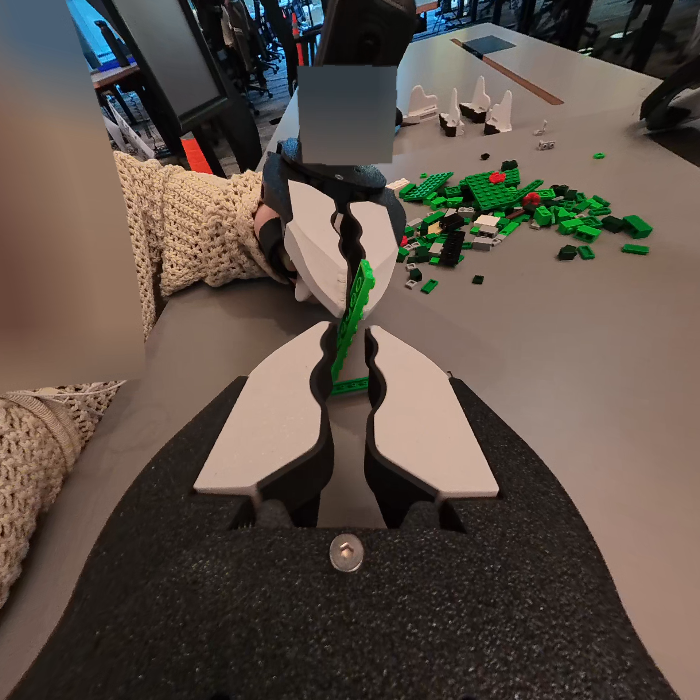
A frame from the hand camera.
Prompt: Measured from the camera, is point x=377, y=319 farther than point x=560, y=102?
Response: No.

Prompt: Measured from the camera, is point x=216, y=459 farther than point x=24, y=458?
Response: No.

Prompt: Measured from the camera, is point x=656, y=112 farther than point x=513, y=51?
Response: No.

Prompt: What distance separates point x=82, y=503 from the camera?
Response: 20.0 centimeters, roughly.

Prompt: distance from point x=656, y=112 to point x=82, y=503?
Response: Close to 66.3 centimeters.

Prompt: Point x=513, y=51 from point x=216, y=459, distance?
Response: That's roughly 124.5 centimeters.

